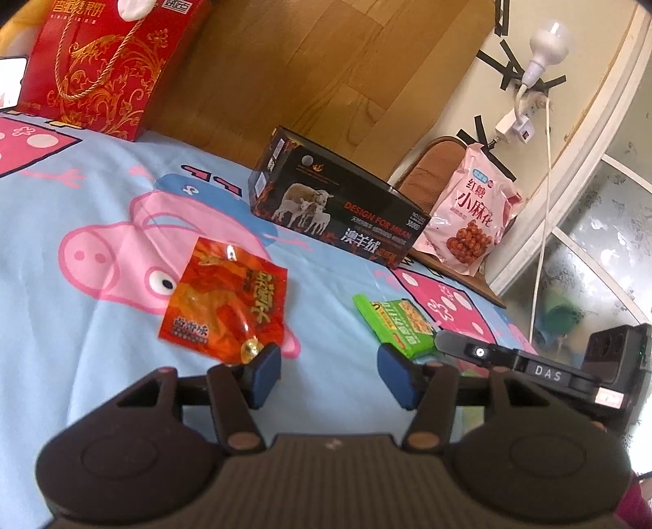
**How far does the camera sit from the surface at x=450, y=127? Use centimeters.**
50.5 centimeters.

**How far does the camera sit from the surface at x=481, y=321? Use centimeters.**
43.6 centimeters.

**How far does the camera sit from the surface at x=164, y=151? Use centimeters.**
29.7 centimeters.

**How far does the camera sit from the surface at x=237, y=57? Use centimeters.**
33.7 centimeters.

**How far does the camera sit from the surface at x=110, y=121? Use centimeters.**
24.9 centimeters.

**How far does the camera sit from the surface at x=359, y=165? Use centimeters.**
51.6 centimeters.

